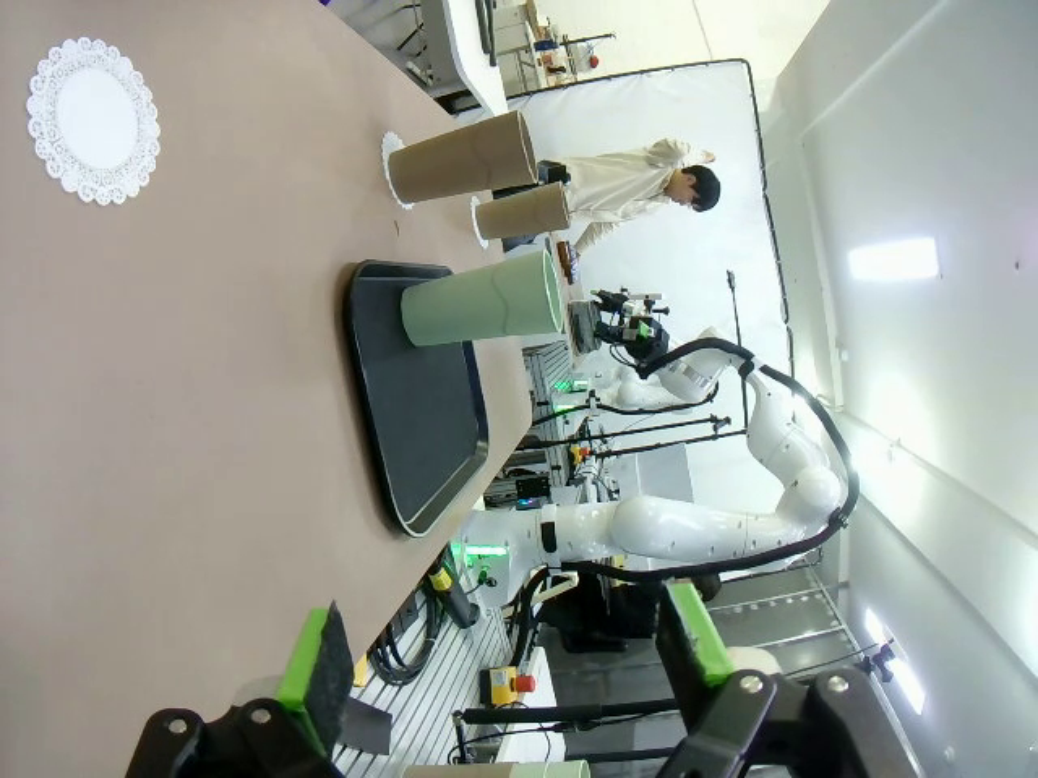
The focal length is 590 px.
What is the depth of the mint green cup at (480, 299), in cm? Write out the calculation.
Actual size ~ 6.9 cm
Edge pixels: (477, 269), (484, 338)
Size in pixels = sqrt((484 - 477)**2 + (338 - 269)**2) = 69 px
Distance from the camera = focal length * actual size / size in pixels = 590 * 6.9 / 69 = 59.0 cm
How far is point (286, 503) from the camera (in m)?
0.361
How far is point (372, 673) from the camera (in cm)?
68.7
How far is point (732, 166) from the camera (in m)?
3.247
